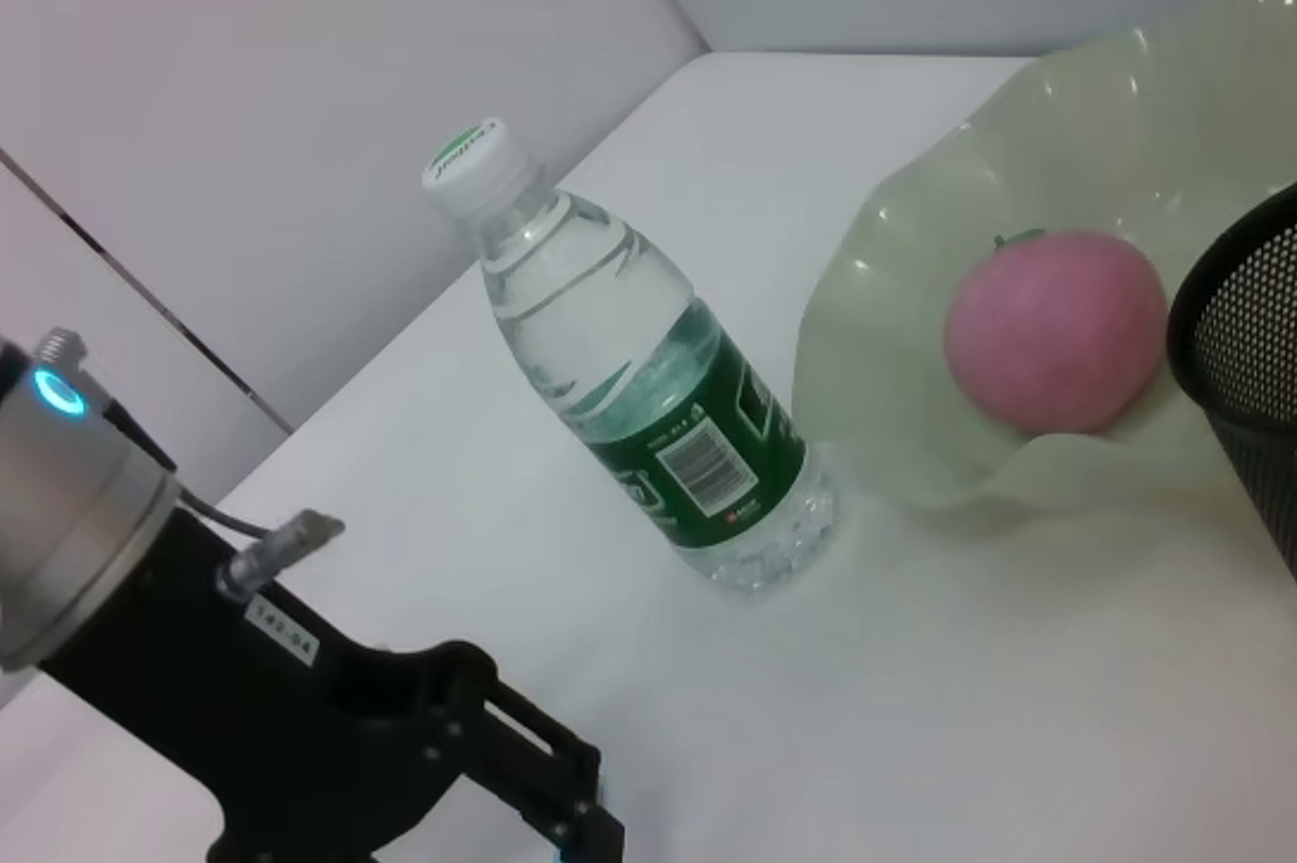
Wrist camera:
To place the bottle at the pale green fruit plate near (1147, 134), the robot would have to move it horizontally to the right in the image.
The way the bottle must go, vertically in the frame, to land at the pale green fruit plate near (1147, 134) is up.
